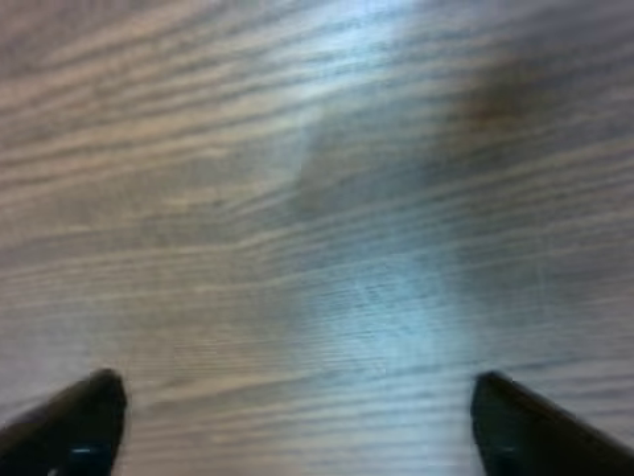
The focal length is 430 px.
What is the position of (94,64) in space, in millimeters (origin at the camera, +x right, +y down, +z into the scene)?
(-86, -67, 161)

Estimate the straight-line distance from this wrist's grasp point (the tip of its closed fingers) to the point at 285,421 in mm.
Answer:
141

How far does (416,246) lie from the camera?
165 millimetres

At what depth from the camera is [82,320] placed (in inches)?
8.88

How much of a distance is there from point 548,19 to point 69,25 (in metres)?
0.17

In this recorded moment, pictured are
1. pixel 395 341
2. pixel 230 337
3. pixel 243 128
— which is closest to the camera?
pixel 243 128

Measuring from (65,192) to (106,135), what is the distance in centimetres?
4.0

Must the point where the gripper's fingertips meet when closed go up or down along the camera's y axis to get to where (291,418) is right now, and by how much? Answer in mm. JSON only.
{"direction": "down", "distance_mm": 58}

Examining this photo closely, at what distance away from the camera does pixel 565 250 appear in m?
0.15

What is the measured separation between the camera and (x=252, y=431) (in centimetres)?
23.1

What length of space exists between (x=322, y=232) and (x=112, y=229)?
0.327 feet

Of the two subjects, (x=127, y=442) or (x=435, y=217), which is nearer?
(x=435, y=217)

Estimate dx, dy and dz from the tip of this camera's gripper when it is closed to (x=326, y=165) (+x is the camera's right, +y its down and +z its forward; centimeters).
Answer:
(0.8, -6.1, 6.4)

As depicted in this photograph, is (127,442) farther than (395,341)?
Yes

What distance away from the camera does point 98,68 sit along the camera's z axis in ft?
0.53

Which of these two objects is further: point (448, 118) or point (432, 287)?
point (432, 287)

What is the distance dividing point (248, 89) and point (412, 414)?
0.16 meters

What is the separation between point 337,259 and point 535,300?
0.08 meters

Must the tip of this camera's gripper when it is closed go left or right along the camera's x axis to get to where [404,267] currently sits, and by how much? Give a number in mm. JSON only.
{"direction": "right", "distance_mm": 39}

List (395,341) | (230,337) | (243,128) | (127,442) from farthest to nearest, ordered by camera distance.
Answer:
(127,442)
(230,337)
(395,341)
(243,128)

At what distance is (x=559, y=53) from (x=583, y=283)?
8.0cm

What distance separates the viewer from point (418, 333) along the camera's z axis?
18.1 cm

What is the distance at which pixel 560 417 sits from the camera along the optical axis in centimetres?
7.1

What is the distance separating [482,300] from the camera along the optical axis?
0.552ft

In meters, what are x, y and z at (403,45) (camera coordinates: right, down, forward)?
(0.027, -0.061, 0.136)

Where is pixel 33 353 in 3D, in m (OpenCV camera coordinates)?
(-0.171, 0.070, 0.249)

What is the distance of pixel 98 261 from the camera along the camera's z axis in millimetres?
205
